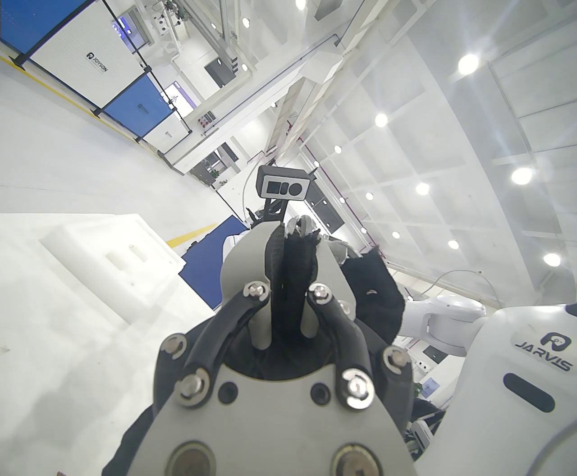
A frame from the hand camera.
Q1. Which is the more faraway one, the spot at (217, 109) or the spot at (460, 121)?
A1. The spot at (217, 109) is the more distant one.

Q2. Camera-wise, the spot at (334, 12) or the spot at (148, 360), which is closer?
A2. The spot at (148, 360) is nearer the lens.

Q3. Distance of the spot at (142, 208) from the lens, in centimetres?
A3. It's about 232 centimeters away.

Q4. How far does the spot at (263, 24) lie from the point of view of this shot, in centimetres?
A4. It's roughly 438 centimeters from the lens.

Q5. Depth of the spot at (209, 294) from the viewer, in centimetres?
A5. 134 centimeters from the camera.

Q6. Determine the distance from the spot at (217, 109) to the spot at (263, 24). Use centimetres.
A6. That's roughly 219 centimeters.

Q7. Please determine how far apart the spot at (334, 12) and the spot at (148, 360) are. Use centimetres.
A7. It's about 469 centimeters.

